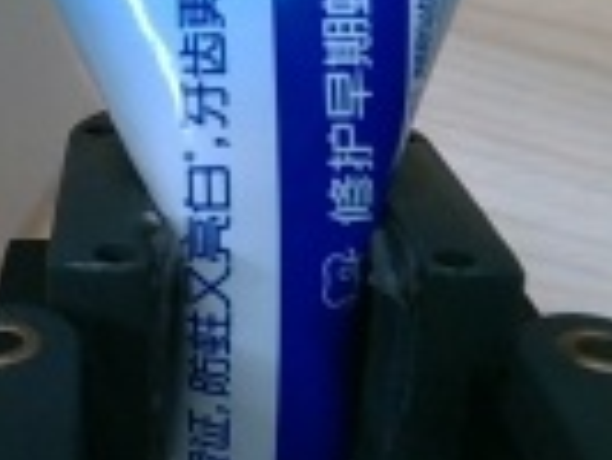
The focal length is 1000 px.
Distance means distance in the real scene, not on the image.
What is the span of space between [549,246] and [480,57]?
4.2 centimetres

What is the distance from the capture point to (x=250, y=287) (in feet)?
0.274

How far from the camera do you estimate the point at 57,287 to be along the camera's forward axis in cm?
7.6

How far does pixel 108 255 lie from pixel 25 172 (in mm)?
114

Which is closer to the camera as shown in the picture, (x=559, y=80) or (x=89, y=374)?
(x=89, y=374)

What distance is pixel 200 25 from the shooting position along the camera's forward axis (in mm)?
77

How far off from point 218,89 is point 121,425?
0.091 feet

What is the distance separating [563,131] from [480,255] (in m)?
0.134

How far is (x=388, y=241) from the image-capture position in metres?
0.085

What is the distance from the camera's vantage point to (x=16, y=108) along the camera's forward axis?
17.1 cm

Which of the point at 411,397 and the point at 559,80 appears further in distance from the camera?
the point at 559,80

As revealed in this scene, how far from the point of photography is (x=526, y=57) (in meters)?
0.212

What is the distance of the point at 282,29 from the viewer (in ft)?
0.253

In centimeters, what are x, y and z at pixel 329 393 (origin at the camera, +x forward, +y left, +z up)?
(8.7, -0.2, -1.4)

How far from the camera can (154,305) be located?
7.8 cm

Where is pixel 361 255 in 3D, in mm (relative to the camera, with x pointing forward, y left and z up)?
(85, -4, -2)

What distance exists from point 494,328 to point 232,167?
0.077 ft

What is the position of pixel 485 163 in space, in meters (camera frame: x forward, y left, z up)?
(0.206, -0.035, 0.014)

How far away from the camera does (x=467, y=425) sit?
0.082m

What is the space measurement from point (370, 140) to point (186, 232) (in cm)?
1.7
